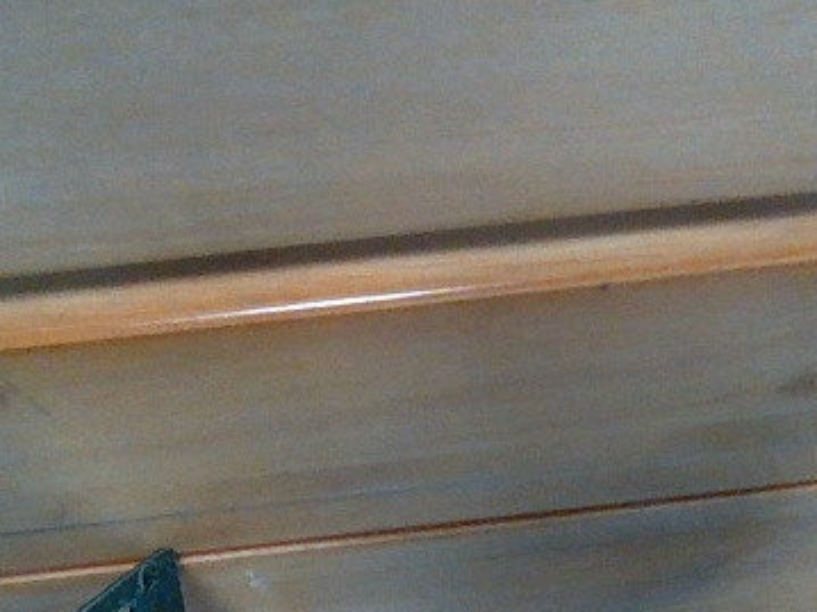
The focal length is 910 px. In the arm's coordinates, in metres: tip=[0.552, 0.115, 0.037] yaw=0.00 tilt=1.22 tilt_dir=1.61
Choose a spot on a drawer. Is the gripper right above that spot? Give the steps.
Drawer: pixel (638, 585)
Going straight down, the gripper lands at: (527, 568)
Offset right in the picture ≈ 0.014 m
Offset up in the picture ≈ 0.005 m
Picture right, in the arm's axes = (cos(yaw), sin(yaw)) = (cos(0.00), sin(0.00)) = (1.000, 0.000)
Picture up, in the arm's axes = (-sin(yaw), cos(yaw)) = (0.000, 1.000)
Move = offset right × picture right + offset up × picture up = 0.014 × (1.000, 0.000) + 0.005 × (0.000, 1.000) = (0.014, 0.005) m
Goal = tip + move = (0.552, 0.115) + (0.014, 0.005) = (0.566, 0.120) m
Length of the move = √(0.014² + 0.005²) = 0.015 m
Lined up (within 0.02 m)? 0.015 < 0.02, so yes
